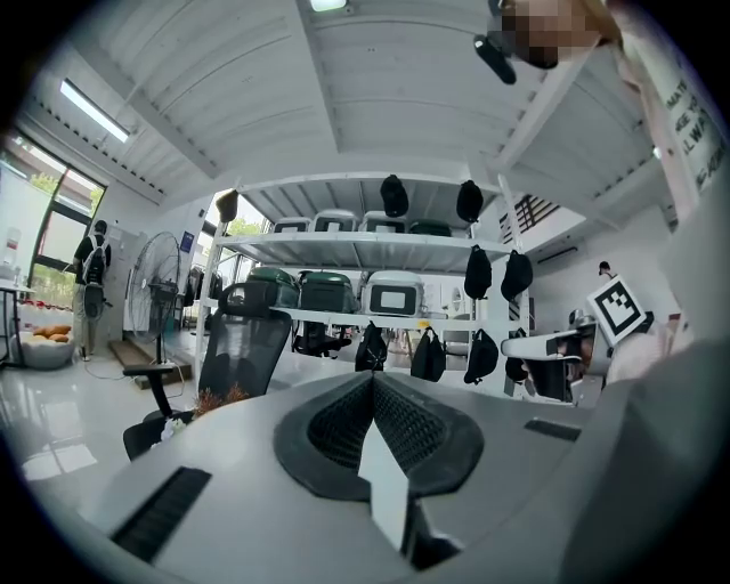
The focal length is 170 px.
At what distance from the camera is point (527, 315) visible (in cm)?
71.6

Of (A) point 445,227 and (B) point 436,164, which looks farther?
(B) point 436,164

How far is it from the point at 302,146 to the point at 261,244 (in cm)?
150.6

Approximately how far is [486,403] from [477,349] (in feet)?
2.45

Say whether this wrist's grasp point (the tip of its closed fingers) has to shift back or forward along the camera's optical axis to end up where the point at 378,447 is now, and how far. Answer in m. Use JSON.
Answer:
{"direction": "forward", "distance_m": 0.272}

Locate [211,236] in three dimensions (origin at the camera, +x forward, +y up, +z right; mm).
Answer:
(3411, 1370, -4017)

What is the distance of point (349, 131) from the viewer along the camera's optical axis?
4.696 feet

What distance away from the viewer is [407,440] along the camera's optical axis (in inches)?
2.80

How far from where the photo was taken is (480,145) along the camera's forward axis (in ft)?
4.46

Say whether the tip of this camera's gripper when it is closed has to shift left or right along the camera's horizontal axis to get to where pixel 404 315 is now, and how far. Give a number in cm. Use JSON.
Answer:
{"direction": "right", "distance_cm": 17.1}

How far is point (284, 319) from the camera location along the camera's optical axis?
698 millimetres

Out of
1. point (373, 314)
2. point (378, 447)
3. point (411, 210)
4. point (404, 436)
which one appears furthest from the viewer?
point (411, 210)

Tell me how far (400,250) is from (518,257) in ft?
2.14

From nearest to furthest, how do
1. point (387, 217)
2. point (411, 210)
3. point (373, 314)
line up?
point (373, 314), point (387, 217), point (411, 210)

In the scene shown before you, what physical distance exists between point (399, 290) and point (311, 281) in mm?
493

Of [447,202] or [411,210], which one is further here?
[411,210]

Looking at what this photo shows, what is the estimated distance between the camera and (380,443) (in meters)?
0.40

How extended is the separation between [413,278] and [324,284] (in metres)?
0.49

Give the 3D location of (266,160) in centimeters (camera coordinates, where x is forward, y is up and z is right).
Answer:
(168.0, 164.2, -128.6)

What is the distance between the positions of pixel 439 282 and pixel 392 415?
471.3 cm

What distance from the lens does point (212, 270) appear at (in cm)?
94.3

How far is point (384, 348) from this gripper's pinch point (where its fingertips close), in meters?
0.65

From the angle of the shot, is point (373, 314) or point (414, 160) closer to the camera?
point (373, 314)

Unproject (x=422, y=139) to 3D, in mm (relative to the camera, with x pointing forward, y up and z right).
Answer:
(1458, 1621, 585)

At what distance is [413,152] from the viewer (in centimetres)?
150.7

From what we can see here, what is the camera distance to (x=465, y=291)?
0.78 metres

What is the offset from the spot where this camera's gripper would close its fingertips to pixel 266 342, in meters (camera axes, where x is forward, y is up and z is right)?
(0.546, -0.173, -0.443)
